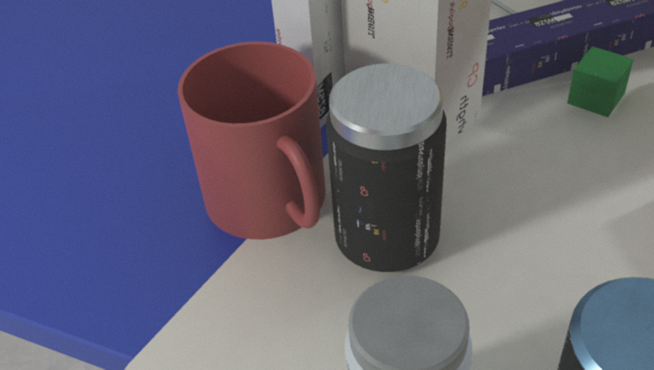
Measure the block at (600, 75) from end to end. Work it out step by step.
Actual size ≈ 4.9 cm
Edge pixels: (590, 111), (608, 52)
Size in pixels = √((608 - 590)² + (111 - 52)²) = 62 px
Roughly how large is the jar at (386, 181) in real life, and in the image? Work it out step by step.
Actual size ≈ 13.7 cm
Edge pixels: (386, 63), (386, 271)
Size in pixels = 271 - 63 = 208 px
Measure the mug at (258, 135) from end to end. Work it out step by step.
Actual size ≈ 13.8 cm
Edge pixels: (237, 43), (282, 235)
Size in pixels = √((282 - 237)² + (235 - 43)²) = 197 px
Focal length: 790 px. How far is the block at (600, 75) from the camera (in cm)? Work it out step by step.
Depth = focal length · actual size / size in pixels = 790 · 4.9 / 62 = 62.4 cm
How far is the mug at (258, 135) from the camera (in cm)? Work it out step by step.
Depth = focal length · actual size / size in pixels = 790 · 13.8 / 197 = 55.3 cm
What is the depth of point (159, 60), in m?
0.73
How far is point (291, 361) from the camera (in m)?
0.49
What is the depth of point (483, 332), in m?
0.50
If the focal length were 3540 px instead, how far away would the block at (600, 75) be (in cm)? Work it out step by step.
Depth = focal length · actual size / size in pixels = 3540 · 4.9 / 62 = 279.8 cm
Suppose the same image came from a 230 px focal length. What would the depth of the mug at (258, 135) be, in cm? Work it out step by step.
Depth = focal length · actual size / size in pixels = 230 · 13.8 / 197 = 16.1 cm
